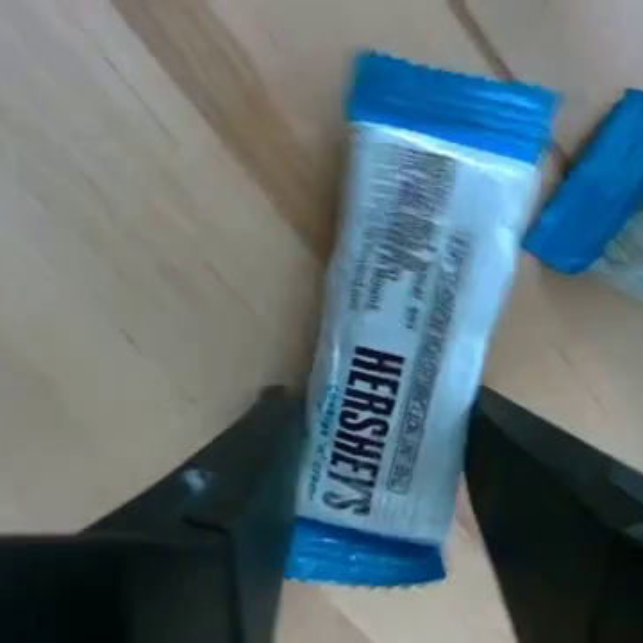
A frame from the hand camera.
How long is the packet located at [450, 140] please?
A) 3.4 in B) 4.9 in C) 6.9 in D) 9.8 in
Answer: A)
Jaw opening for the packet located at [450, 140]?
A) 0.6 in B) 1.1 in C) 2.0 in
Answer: B)
